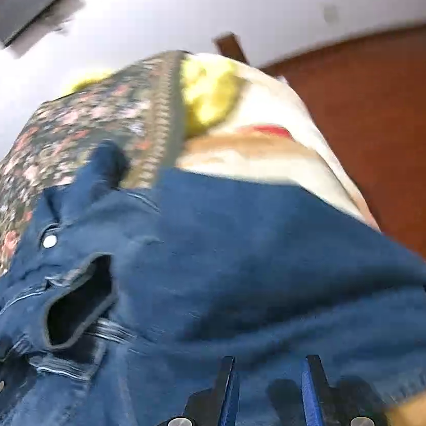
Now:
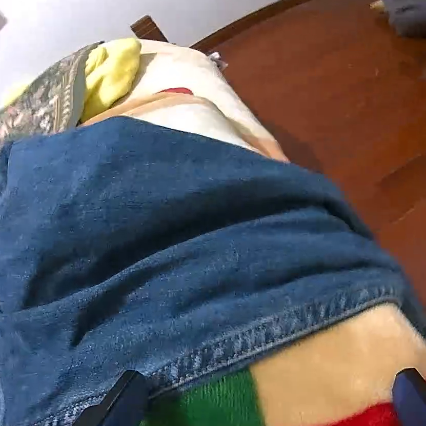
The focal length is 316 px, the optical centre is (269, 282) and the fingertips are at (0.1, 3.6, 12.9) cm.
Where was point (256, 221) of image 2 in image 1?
[383, 299]
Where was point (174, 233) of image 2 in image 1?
[333, 301]
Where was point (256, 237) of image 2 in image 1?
[382, 313]
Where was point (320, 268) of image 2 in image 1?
[423, 343]
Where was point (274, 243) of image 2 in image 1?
[394, 320]
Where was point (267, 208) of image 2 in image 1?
[390, 287]
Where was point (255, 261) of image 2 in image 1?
[380, 333]
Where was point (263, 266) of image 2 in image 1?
[385, 337]
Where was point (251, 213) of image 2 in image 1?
[380, 291]
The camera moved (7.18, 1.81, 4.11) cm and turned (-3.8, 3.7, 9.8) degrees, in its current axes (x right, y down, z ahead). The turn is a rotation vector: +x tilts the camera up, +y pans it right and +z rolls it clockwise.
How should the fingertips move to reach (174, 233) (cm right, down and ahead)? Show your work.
Match in image 1: (333, 301)
Lens distortion: small
Corrected for the turn = (333, 301) rotated by (3.8, -3.7, -9.8) degrees = (313, 271)
Parallax in x = 313 − 174 = 139 px
Pixels from centre = 313 − 269 = 44 px
Depth = (focal length × move right − pixels from centre × move ahead) / parallax = (316 × 7.18 − 44 × 4.11) / 139 = (2268.88 − 180.84) / 139 = 2088.04 / 139 = 15.0 cm
Right of the camera ≈ -4.7 cm
Down from the camera ≈ -2.4 cm
Offset = (right, down, depth) − fingertips = (-4.7, -2.4, 15.0) − (0.1, 3.6, 12.9) = (-4.8, -6.0, 2.1) cm
Between the fingers? no
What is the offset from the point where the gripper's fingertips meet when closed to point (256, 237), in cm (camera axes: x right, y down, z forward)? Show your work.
Match in image 1: (382, 313)
Lens distortion: too large to triangulate
Depth ≈ 14.8 cm
Right of the camera = (x − centre x) × depth / focal length = (256 − 269) × 14.8 / 316 = -0.6 cm
Down from the camera = (y − centre y) × depth / focal length = (237 − 282) × 14.8 / 316 = -2.1 cm
Offset = (right, down, depth) − fingertips = (-0.6, -2.1, 14.8) − (0.1, 3.6, 12.9) = (-0.7, -5.7, 1.9) cm
Between the fingers? no
